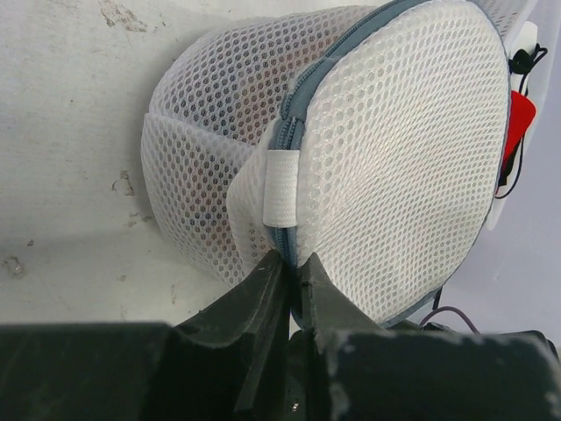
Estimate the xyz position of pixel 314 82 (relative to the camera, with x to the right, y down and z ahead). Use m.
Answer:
(0.011, -0.040, 0.119)

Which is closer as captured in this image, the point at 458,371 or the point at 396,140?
the point at 458,371

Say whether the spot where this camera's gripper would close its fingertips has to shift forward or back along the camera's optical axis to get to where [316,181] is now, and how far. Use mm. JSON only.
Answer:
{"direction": "back", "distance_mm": 27}

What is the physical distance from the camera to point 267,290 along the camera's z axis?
0.100 m

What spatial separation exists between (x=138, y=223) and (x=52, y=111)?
0.069 m

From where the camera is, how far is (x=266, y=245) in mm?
141

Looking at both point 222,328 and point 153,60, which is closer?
point 222,328

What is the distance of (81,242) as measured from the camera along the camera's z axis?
19.2cm

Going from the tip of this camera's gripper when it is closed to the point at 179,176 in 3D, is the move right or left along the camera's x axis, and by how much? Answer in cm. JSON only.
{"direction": "left", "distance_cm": 5.2}

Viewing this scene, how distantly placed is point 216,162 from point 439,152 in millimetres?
104

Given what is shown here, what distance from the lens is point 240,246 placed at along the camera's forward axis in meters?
0.153

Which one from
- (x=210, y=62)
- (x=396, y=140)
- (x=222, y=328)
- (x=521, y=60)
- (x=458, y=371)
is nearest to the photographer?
(x=458, y=371)

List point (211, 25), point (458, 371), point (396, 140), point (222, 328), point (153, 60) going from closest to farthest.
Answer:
point (458, 371), point (222, 328), point (396, 140), point (153, 60), point (211, 25)

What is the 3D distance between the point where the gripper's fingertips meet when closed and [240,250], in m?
0.022

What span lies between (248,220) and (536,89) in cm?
69.5

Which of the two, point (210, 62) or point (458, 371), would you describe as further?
point (210, 62)

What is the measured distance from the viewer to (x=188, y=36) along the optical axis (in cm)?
21.0

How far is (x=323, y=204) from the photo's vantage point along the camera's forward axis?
12.6 centimetres

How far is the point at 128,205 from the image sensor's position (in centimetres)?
20.7

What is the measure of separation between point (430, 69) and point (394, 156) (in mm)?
37

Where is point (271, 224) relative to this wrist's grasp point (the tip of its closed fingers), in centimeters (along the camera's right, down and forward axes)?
(-0.8, -1.4, -2.7)

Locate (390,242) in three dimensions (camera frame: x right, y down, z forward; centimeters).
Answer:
(5.5, 1.6, 18.4)

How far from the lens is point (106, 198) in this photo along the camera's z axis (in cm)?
19.7

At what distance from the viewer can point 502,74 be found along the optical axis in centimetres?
17.9

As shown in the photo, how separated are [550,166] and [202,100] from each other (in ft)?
2.271

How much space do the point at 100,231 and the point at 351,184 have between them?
134 millimetres

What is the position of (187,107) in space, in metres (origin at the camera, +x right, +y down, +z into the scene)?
(-0.041, -0.046, 0.173)
